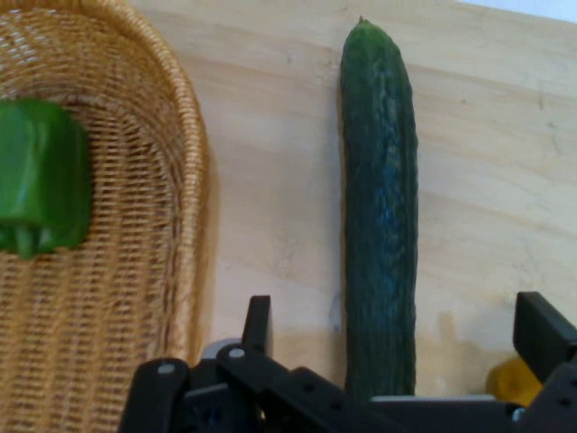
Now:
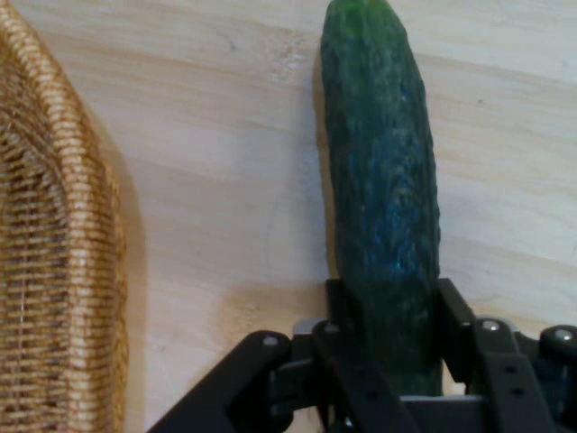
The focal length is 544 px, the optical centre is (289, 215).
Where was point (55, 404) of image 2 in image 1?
[152, 301]
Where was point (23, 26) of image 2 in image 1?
[160, 38]
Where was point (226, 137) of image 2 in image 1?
[281, 122]
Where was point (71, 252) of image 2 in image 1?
[183, 176]
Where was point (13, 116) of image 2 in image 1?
[133, 103]
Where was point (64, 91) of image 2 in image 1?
[185, 79]
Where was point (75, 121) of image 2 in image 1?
[191, 97]
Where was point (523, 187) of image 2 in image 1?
[491, 161]
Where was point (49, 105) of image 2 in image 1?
[176, 87]
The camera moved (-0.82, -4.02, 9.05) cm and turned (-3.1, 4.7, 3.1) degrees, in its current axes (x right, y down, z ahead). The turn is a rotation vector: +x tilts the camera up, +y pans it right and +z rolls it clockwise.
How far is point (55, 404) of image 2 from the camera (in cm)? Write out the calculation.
In image 1: (152, 301)
Lens distortion: small
Without the rotation = (152, 301) rotated by (3.1, -4.7, -3.1) degrees = (109, 281)
Shift in y = 281 − 404 = -123 px
Pixels from centre = 281 − 215 = 66 px
Depth = (focal length × move down − pixels from centre × move ahead) ÷ shift = (544 × (-4.02) − 66 × 9.05) ÷ (-123) = (-2186.88 − 597.3) ÷ (-123) = -2784.18 ÷ (-123) = 22.6 cm
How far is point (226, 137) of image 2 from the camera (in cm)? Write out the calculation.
In image 1: (281, 122)
Lens distortion: small
Without the rotation = (281, 122) rotated by (3.1, -4.7, -3.1) degrees = (230, 93)
Shift in y = 93 − 137 = -44 px
Pixels from centre = 93 − 215 = -122 px
Depth = (focal length × move down − pixels from centre × move ahead) ÷ shift = (544 × (-4.02) − (-122) × 9.05) ÷ (-44) = (-2186.88 − (-1104.1)) ÷ (-44) = -1082.78 ÷ (-44) = 24.6 cm
